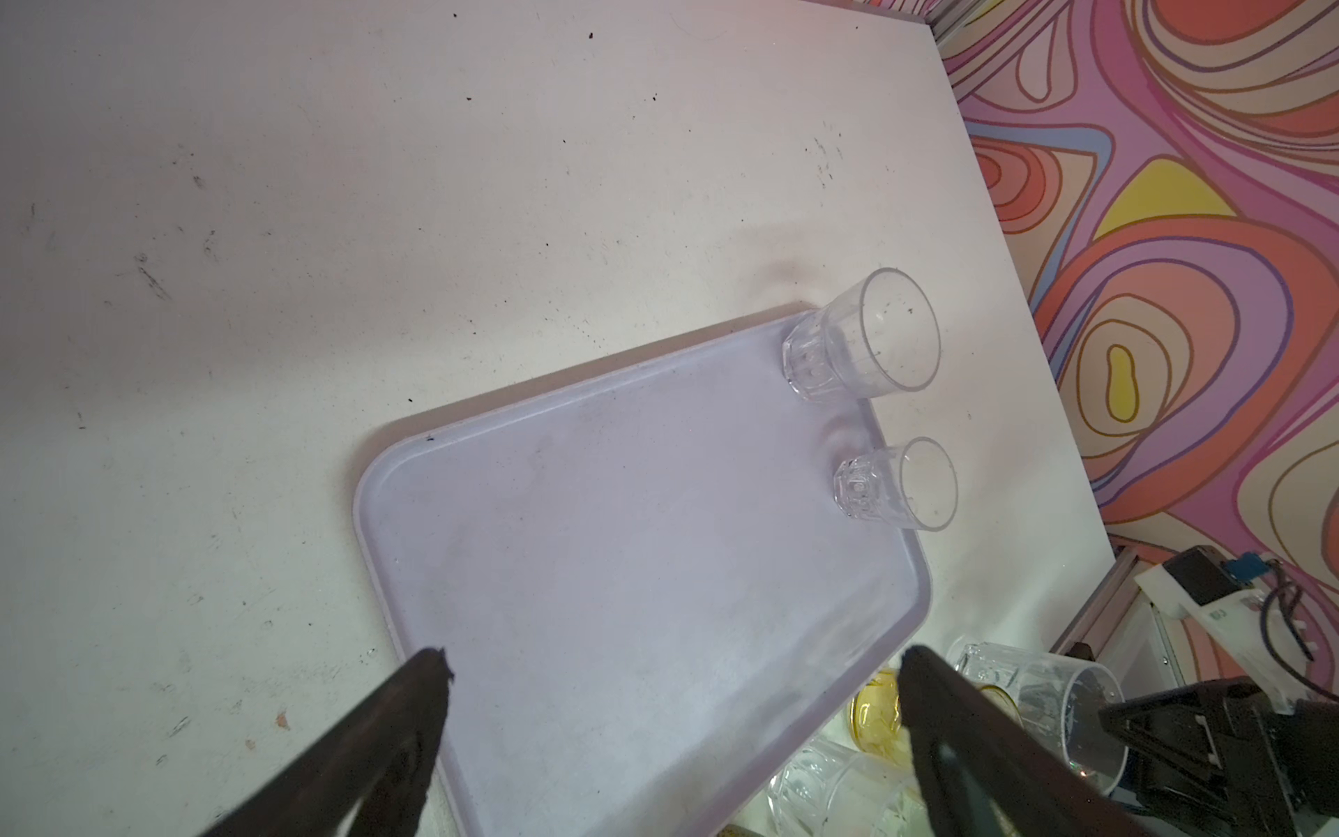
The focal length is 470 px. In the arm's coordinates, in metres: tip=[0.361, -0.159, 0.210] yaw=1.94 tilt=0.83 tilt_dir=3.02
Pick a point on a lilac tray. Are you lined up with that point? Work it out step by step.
Lilac tray: pixel (611, 536)
Spot straight below the gripper: (506, 590)
Offset right in the picture ~ 0.060 m
Offset up in the picture ~ 0.028 m
Picture right, in the arm's axes = (cos(yaw), sin(yaw)) = (cos(1.94), sin(1.94)) = (-0.361, 0.933)
Picture up, in the arm's axes = (-sin(yaw), cos(yaw)) = (-0.933, -0.361)
Move = offset right * picture right + offset up * picture up = 0.060 * (-0.361, 0.933) + 0.028 * (-0.933, -0.361) = (-0.048, 0.046) m
Target = tip + move = (0.361, -0.159) + (-0.048, 0.046) = (0.313, -0.113) m
Distance to move = sqrt((-0.048)**2 + 0.046**2) = 0.066 m
Lined up (within 0.02 m)? 0.066 >= 0.02, so no
